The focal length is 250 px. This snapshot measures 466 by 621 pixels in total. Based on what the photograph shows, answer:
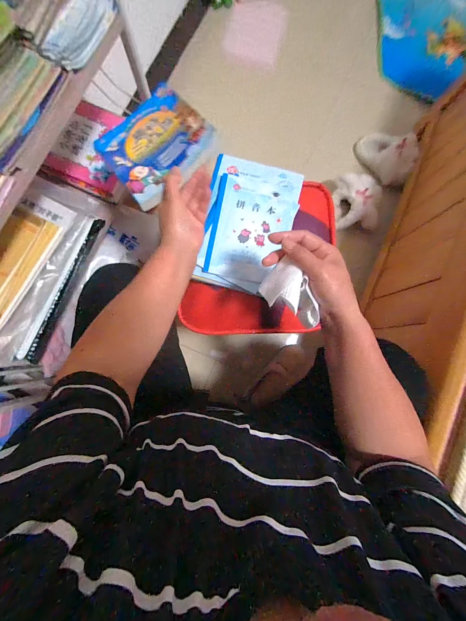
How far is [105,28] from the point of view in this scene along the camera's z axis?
15.42 inches

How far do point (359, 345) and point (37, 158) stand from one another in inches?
20.70

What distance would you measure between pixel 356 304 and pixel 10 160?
19.68 inches

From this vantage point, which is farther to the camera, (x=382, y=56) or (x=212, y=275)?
(x=382, y=56)

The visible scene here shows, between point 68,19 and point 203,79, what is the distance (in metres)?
1.15

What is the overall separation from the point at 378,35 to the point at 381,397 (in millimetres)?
1682

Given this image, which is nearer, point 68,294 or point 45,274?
point 45,274

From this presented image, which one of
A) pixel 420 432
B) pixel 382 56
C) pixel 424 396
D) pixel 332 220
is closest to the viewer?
pixel 420 432

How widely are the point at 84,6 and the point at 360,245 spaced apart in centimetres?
93.0

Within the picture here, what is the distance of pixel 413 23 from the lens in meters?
1.14

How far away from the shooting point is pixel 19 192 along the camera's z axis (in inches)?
14.62

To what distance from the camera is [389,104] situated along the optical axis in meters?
1.16

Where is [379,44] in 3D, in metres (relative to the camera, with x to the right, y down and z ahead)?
(0.668, -1.214, 1.163)

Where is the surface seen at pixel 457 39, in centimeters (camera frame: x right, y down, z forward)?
(97.6, -117.7, 110.5)

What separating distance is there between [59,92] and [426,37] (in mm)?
1633

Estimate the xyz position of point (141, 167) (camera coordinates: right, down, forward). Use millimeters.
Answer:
(-147, -229, 407)

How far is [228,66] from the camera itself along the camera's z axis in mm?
1212

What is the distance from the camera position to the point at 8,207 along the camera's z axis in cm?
36.9

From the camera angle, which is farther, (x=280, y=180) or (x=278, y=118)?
(x=278, y=118)

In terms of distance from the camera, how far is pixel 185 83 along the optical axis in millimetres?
1230

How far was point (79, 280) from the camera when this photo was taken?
23.04 inches

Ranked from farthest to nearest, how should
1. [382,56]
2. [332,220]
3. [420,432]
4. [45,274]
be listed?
[382,56] > [332,220] > [45,274] > [420,432]

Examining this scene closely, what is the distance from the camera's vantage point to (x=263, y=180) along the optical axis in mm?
507
